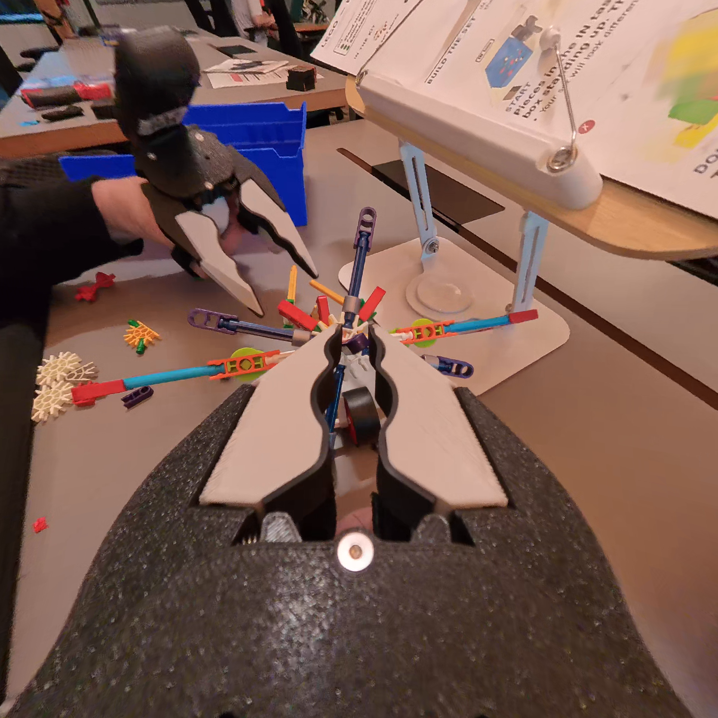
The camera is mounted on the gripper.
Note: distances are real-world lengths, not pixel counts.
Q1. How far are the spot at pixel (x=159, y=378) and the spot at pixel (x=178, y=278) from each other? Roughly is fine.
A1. 26 cm.

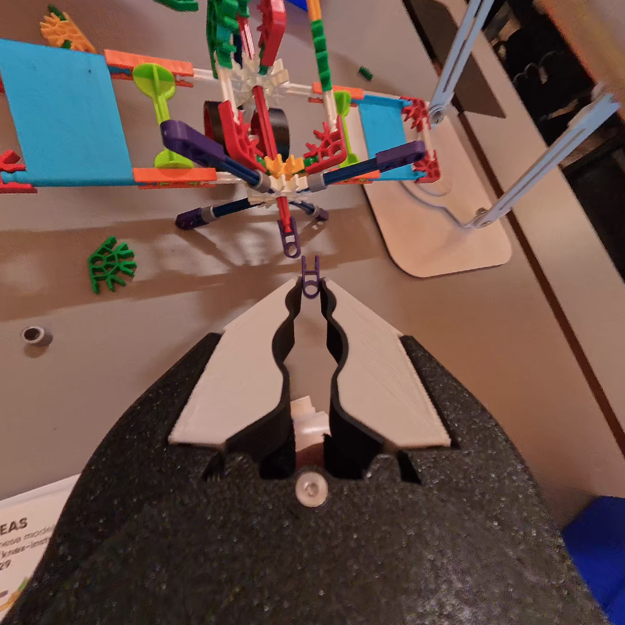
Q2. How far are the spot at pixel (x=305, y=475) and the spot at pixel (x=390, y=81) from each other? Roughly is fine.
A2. 44 cm.

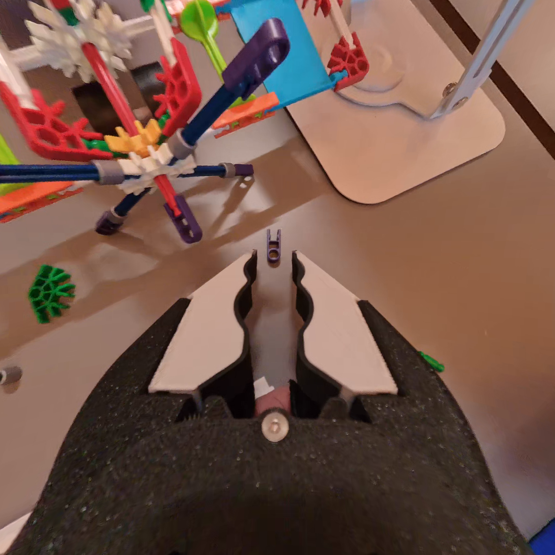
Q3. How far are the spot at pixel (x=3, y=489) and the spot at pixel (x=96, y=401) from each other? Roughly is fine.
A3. 15 cm.

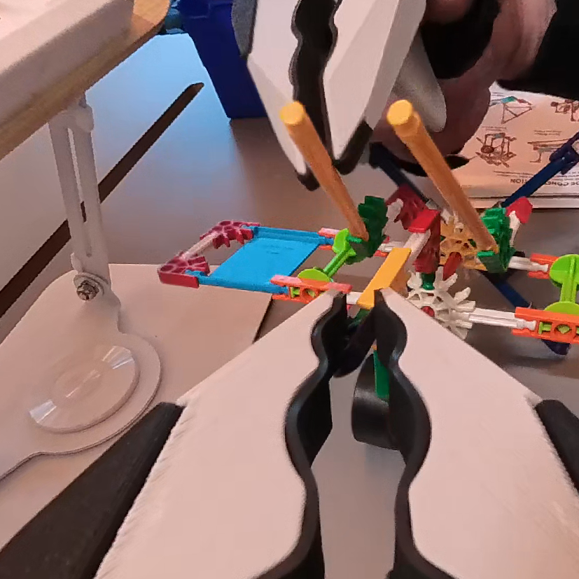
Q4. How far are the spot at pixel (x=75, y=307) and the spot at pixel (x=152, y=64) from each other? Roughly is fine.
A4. 44 cm.

